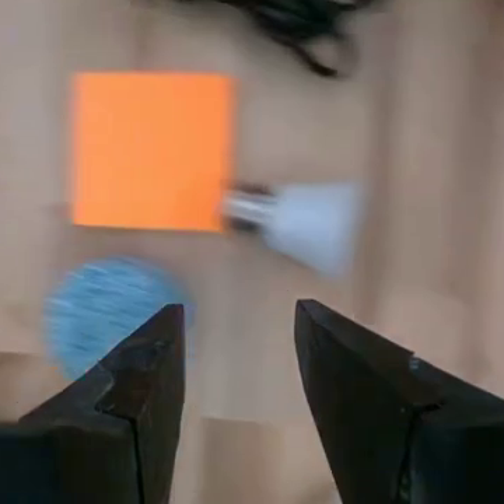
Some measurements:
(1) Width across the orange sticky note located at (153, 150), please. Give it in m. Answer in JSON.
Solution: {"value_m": 0.08}
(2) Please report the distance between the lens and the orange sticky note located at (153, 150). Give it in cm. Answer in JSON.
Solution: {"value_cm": 22}
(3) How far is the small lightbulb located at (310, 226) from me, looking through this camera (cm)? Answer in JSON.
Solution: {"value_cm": 19}
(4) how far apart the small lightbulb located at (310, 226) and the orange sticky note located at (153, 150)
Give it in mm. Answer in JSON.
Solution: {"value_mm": 86}
